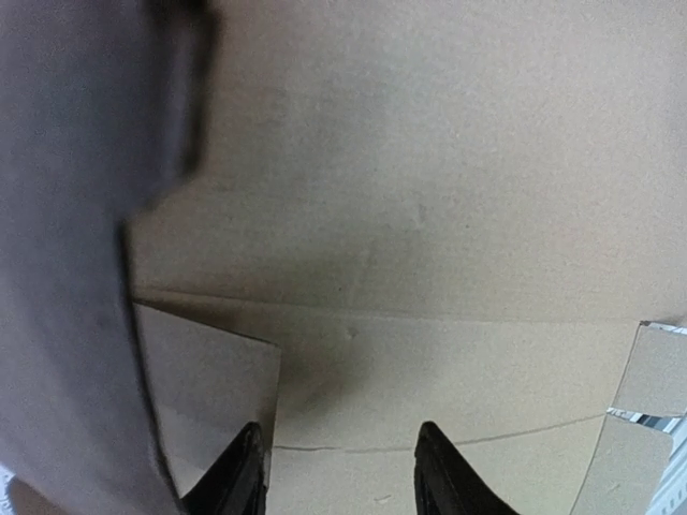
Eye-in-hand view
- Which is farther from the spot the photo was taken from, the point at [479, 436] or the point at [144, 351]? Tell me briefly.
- It would be the point at [479, 436].
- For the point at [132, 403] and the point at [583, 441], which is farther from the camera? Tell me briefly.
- I'd go with the point at [583, 441].
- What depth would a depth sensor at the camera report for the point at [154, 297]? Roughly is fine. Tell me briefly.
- 0.10 metres.
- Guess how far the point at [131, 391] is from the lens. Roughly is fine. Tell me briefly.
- It's roughly 0.10 metres from the lens.
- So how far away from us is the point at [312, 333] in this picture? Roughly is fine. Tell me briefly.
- Close to 0.12 metres.
